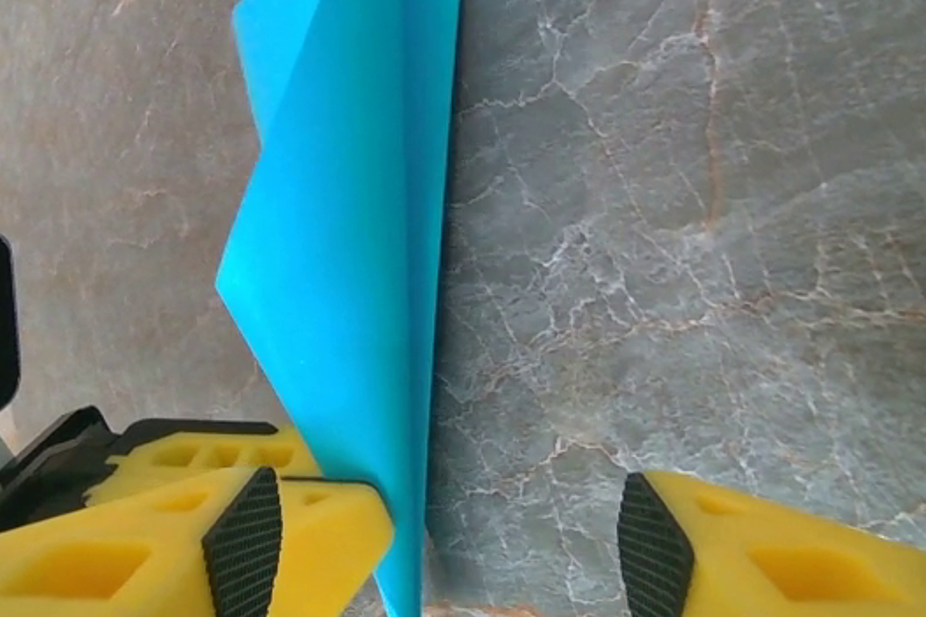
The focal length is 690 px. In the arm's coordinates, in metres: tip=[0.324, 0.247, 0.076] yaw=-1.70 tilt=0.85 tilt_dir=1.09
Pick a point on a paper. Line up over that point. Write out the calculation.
Paper: at (345, 34)
Going straight down, the gripper lands at: (671, 381)
Error right in the image ≈ -0.052 m
Error up in the image ≈ 0.066 m
Image right, in the arm's axes = (cos(yaw), sin(yaw)) = (cos(-1.70), sin(-1.70)) = (-0.129, -0.992)
Image up, in the arm's axes = (-sin(yaw), cos(yaw)) = (0.992, -0.129)
Move = error right * image right + error up * image up = -0.052 * (-0.129, -0.992) + 0.066 * (0.992, -0.129) = (0.072, 0.043) m
Target = tip + move = (0.324, 0.247) + (0.072, 0.043) = (0.396, 0.290) m
Length of the move = sqrt(0.072^2 + 0.043^2) = 0.084 m
Lined up already (within 0.02 m)? 0.084 >= 0.02, so no
